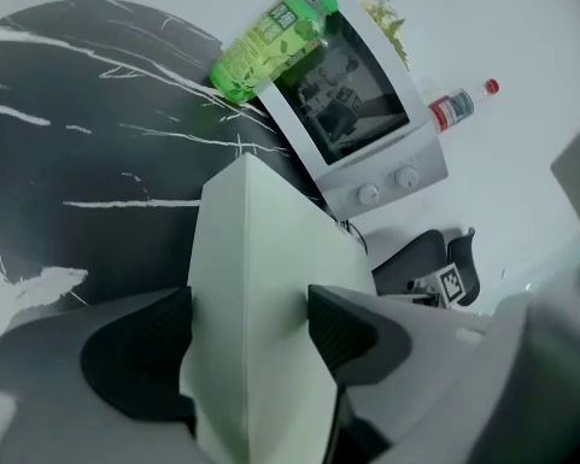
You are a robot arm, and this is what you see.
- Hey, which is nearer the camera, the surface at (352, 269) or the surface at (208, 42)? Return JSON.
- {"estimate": "surface at (352, 269)"}
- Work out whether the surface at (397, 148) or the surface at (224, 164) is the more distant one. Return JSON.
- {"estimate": "surface at (397, 148)"}
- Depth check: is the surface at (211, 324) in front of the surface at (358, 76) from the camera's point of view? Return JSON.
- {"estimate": true}
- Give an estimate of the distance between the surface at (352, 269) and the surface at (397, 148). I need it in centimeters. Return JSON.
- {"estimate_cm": 22.3}
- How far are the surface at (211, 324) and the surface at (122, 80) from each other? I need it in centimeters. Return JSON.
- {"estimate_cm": 21.0}
